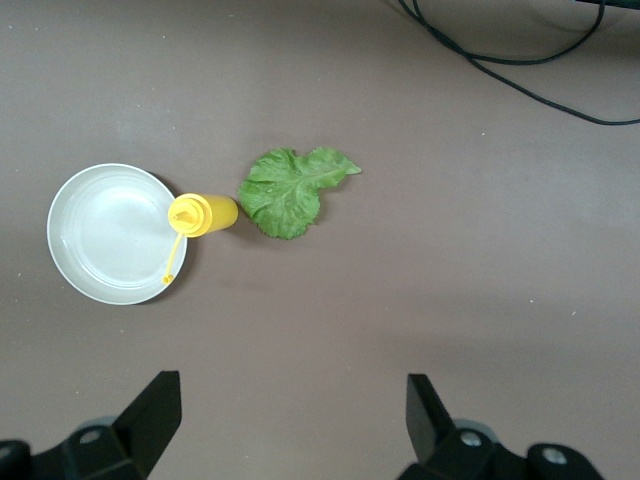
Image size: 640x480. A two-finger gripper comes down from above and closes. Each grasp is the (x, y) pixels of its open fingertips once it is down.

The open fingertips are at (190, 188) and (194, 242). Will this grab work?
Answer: Yes

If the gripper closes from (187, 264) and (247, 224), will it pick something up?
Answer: No

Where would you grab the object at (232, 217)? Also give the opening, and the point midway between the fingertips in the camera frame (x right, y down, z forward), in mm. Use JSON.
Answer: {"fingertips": [[193, 185], [200, 244]], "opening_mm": 66, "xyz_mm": [-139, -29, 429]}

